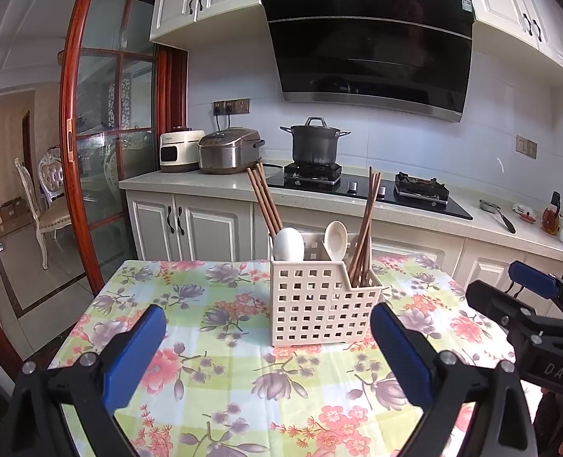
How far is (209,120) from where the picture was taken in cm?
144.7

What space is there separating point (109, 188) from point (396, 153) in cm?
160.8

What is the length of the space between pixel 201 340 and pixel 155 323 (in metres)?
0.273

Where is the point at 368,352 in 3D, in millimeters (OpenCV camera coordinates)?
(133, 183, 323)

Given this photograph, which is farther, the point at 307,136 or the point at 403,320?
the point at 307,136

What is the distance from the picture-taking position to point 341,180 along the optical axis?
1040mm

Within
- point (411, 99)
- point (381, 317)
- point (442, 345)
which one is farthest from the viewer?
point (411, 99)

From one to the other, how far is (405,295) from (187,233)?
0.902 m

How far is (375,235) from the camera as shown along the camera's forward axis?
0.756 meters

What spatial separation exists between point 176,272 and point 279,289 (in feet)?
1.038

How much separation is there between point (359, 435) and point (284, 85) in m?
1.307

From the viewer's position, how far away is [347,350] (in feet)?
1.075

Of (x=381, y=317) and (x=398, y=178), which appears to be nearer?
(x=381, y=317)

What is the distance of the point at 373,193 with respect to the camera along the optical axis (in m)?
0.355

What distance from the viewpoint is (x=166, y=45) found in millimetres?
1197

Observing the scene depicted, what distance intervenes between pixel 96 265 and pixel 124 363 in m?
1.435

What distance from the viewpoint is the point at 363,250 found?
13.64 inches

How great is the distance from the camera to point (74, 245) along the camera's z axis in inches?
81.28

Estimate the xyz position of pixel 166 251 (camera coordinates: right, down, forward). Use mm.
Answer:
(-575, 113, 1147)

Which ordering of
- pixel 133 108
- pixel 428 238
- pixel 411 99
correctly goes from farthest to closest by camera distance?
pixel 133 108 → pixel 411 99 → pixel 428 238

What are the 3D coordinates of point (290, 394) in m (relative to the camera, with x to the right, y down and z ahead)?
(0.014, 0.204, 0.257)

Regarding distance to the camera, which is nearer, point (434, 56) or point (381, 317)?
point (381, 317)

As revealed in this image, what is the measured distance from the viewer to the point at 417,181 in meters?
0.899
